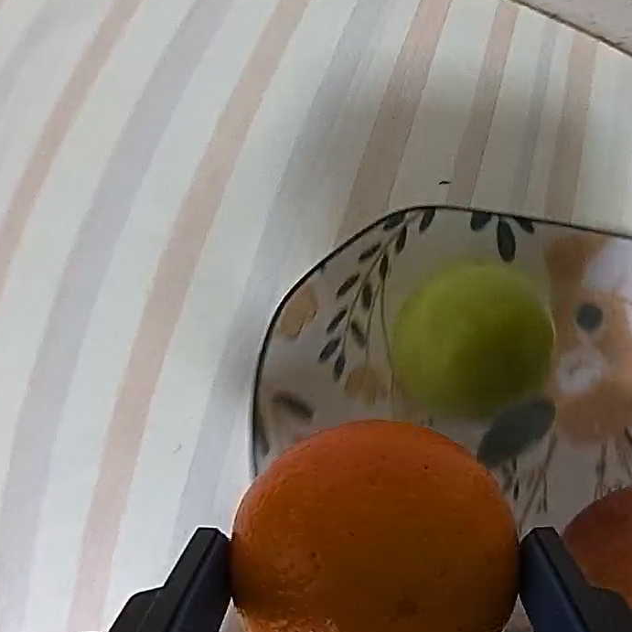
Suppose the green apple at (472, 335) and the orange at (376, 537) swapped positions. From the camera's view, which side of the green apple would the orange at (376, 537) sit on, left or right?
right
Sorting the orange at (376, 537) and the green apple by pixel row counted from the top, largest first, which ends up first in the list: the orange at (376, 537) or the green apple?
the orange
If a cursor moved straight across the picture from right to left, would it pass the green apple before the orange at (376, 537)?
yes
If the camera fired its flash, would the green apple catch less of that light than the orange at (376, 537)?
yes
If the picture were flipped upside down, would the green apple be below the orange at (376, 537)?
yes
